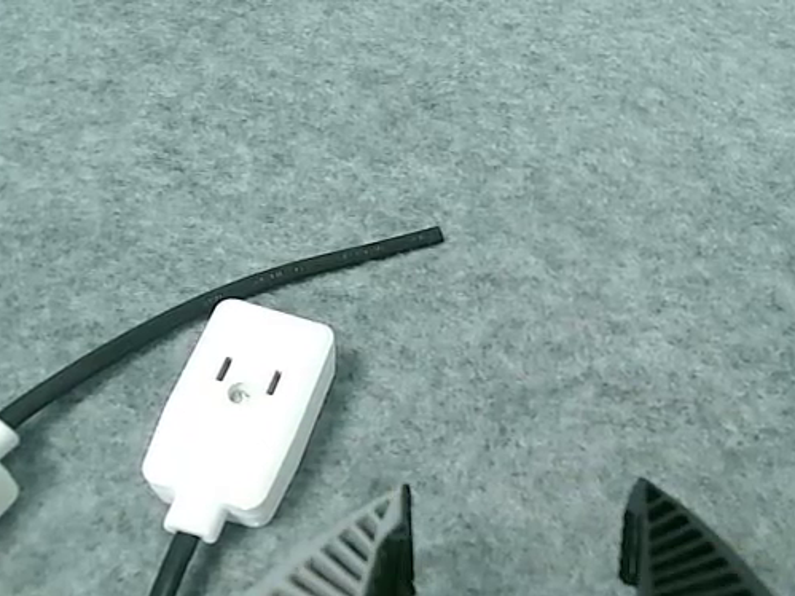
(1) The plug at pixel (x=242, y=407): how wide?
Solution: 31 millimetres
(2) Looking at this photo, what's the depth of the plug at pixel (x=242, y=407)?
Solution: 161 millimetres
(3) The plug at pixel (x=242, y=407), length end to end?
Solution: 54 millimetres
